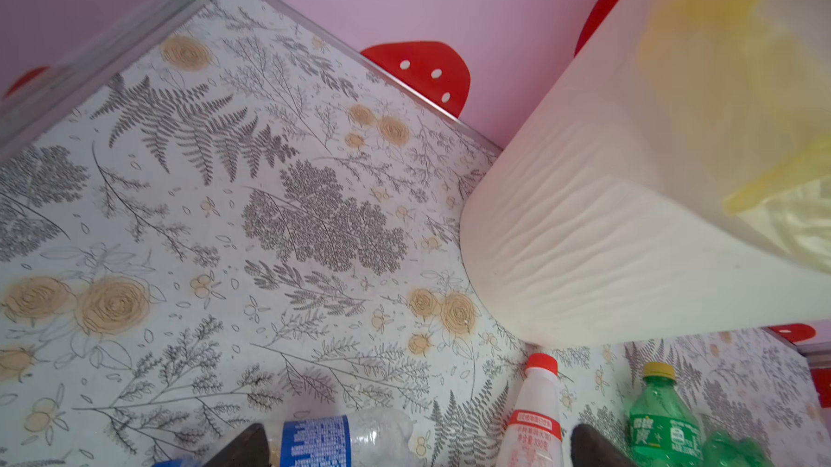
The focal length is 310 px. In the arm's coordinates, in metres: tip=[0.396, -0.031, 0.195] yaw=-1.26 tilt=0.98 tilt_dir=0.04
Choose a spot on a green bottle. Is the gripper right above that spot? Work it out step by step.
Green bottle: pixel (664, 431)
Going straight down, the gripper lands at: (343, 437)
Offset right in the image ≈ 0.336 m
Offset up in the image ≈ 0.001 m
Image right, in the arm's axes = (cos(yaw), sin(yaw)) = (cos(-1.26), sin(-1.26)) = (0.306, -0.952)
Image up, in the arm's axes = (-sin(yaw), cos(yaw)) = (0.952, 0.306)
Move = offset right · image right + offset up · image up = 0.336 · (0.306, -0.952) + 0.001 · (0.952, 0.306) = (0.104, -0.320) m
New position = tip + move = (0.396, -0.031) + (0.104, -0.320) = (0.500, -0.351) m
Length of the move = √(0.104² + (-0.320)²) = 0.336 m
Lined up (within 0.02 m)? 0.336 ≥ 0.02, so no
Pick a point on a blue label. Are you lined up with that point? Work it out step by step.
Blue label: pixel (315, 451)
Going straight down, the gripper lands at: (343, 437)
Offset right in the image ≈ -0.016 m
Offset up in the image ≈ -0.006 m
Image right, in the arm's axes = (cos(yaw), sin(yaw)) = (cos(-1.26), sin(-1.26)) = (0.306, -0.952)
Image up, in the arm's axes = (-sin(yaw), cos(yaw)) = (0.952, 0.306)
Move = offset right · image right + offset up · image up = -0.016 · (0.306, -0.952) + (-0.006) · (0.952, 0.306) = (-0.011, 0.013) m
New position = tip + move = (0.396, -0.031) + (-0.011, 0.013) = (0.385, -0.018) m
Length of the move = √((-0.011)² + 0.013²) = 0.017 m
Lined up (within 0.02 m)? 0.017 < 0.02, so yes
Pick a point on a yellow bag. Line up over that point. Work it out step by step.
Yellow bag: pixel (779, 130)
Going straight down, the gripper lands at: (343, 437)
Offset right in the image ≈ 0.117 m
Offset up in the image ≈ 0.098 m
Image right, in the arm's axes = (cos(yaw), sin(yaw)) = (cos(-1.26), sin(-1.26)) = (0.306, -0.952)
Image up, in the arm's axes = (-sin(yaw), cos(yaw)) = (0.952, 0.306)
Move = offset right · image right + offset up · image up = 0.117 · (0.306, -0.952) + 0.098 · (0.952, 0.306) = (0.129, -0.081) m
New position = tip + move = (0.396, -0.031) + (0.129, -0.081) = (0.525, -0.112) m
Length of the move = √(0.129² + (-0.081)²) = 0.152 m
Already lined up (within 0.02 m)? 0.152 ≥ 0.02, so no
